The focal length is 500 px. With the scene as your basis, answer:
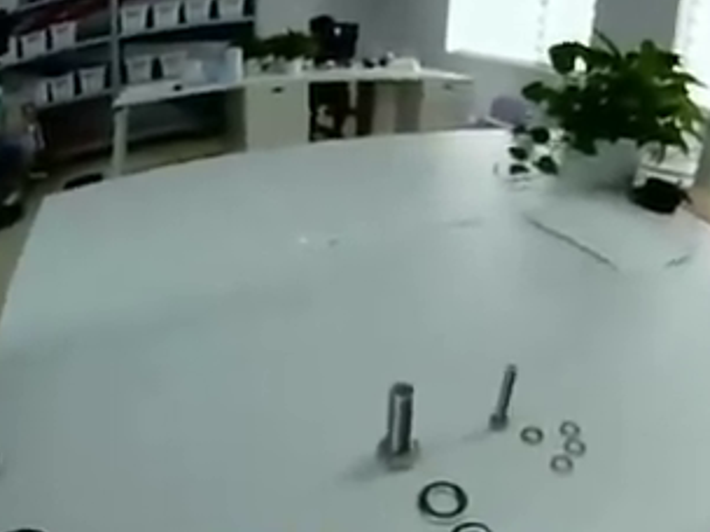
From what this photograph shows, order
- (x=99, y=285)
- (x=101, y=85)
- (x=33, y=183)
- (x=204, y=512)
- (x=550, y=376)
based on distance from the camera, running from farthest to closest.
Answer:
1. (x=101, y=85)
2. (x=33, y=183)
3. (x=99, y=285)
4. (x=550, y=376)
5. (x=204, y=512)

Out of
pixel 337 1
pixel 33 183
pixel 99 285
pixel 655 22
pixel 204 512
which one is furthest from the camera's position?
pixel 337 1

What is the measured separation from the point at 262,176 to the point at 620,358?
77.1 centimetres

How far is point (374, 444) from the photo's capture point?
1.210ft

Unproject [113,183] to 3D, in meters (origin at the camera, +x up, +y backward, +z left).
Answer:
(0.209, -1.048, 0.564)

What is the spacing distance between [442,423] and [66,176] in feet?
16.249

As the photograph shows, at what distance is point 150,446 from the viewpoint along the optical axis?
0.365 m

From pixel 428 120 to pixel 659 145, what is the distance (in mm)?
2730

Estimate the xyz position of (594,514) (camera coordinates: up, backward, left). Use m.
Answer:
(-0.177, -0.294, -0.172)

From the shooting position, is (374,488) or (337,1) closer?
(374,488)

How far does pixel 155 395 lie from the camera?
1.382 feet

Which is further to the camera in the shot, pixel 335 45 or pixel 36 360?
pixel 335 45

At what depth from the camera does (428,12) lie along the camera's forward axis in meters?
4.369

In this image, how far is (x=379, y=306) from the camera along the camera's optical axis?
0.550 metres

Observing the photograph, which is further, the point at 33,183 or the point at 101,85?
the point at 101,85

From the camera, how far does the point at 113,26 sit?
457.2cm

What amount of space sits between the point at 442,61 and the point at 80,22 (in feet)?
13.057

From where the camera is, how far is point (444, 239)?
0.715m

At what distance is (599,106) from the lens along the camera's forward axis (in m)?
0.922

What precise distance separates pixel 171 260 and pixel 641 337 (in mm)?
618

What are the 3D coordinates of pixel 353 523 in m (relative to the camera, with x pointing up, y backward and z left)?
(-0.173, -0.302, 0.004)

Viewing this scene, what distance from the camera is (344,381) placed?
43.7 cm

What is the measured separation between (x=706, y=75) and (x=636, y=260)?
2.242 meters
